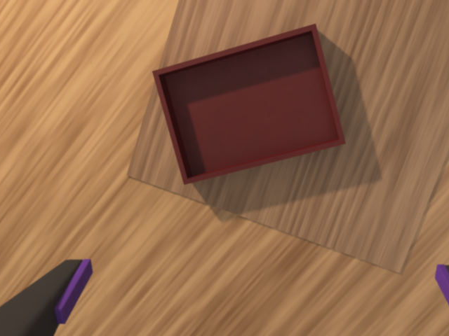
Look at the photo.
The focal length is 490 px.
Operator: Depth estimate for the tray located at 250,105, please.
[A] 0.148 m [B] 0.227 m [C] 0.535 m [D] 0.348 m
Robot: D
Operator: Could you estimate how far pixel 89,333 is from the camera?
[A] 0.181 m [B] 0.585 m [C] 0.396 m [D] 0.268 m
Robot: C
Operator: So which is further, pixel 12,165 or pixel 421,14?
[A] pixel 12,165 [B] pixel 421,14
Robot: A
Operator: What's the distance to pixel 231,26 from the camera position?
[A] 0.632 m [B] 1.149 m [C] 0.191 m [D] 0.347 m
Robot: D
Operator: Estimate the true distance between pixel 224,282 and the tray located at 250,105.
[A] 0.135 m [B] 0.067 m
Robot: A
Operator: Guess how far pixel 14,15 is from the lens.
[A] 0.376 m [B] 0.214 m
Robot: A
